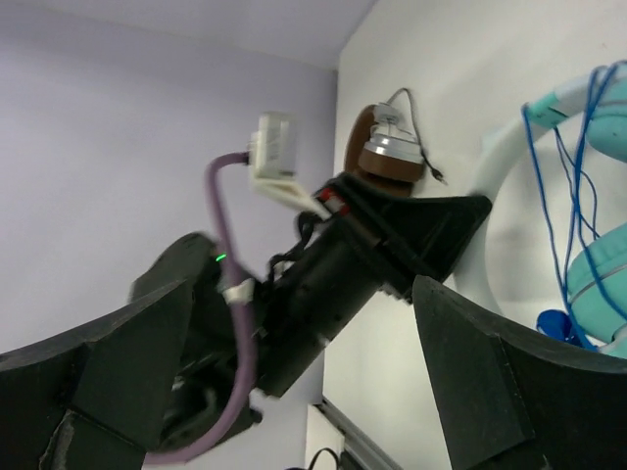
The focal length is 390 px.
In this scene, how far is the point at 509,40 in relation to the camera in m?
0.354

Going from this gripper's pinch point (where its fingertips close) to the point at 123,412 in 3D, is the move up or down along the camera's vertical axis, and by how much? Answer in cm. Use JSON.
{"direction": "down", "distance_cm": 2.5}

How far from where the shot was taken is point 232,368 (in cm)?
23.1

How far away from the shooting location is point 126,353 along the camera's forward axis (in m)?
0.098

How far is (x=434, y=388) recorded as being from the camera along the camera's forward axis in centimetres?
12.7

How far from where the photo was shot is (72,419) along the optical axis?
7.7cm

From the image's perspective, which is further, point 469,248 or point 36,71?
point 36,71

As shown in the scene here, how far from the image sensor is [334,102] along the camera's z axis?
881 mm

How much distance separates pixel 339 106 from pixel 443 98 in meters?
0.362

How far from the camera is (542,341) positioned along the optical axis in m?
0.085

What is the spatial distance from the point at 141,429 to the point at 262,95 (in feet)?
2.666

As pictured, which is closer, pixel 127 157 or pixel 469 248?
pixel 469 248

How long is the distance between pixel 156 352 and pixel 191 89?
780 millimetres

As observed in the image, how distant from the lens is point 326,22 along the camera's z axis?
71.4 centimetres

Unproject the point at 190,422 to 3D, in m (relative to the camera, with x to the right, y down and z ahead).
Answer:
(-0.077, 0.114, 0.236)

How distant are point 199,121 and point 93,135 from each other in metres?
0.198

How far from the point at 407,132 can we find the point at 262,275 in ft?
1.411

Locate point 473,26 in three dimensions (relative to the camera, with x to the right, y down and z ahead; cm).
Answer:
(16.8, -22.3, 40.6)

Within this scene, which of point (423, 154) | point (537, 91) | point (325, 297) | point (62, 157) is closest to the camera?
point (325, 297)

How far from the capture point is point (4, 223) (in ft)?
2.197

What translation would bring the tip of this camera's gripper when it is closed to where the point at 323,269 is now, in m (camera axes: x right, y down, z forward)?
(0.011, 0.001, 0.099)

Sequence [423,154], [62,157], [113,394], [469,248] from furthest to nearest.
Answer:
1. [62,157]
2. [423,154]
3. [469,248]
4. [113,394]

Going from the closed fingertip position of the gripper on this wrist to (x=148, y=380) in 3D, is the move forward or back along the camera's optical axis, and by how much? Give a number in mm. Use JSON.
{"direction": "back", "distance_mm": 38}

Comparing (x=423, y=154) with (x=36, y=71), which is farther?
(x=36, y=71)

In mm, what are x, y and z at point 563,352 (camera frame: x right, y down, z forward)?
(50, 23, 76)

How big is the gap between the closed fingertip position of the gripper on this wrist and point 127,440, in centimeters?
7.4

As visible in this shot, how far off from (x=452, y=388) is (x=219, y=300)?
129mm
